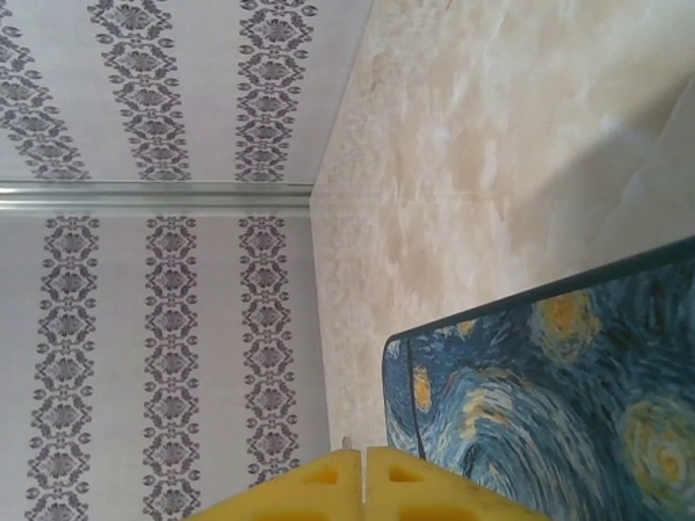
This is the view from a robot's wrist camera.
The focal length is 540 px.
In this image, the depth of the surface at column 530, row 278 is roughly 23cm.
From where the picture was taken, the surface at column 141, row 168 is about 75cm away.
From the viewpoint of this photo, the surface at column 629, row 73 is 17cm away.
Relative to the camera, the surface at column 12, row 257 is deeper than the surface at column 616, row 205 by 57cm.
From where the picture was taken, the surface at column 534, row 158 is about 22cm away.
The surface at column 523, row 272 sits 23cm from the camera.
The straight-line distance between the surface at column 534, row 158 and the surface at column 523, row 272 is 5cm.
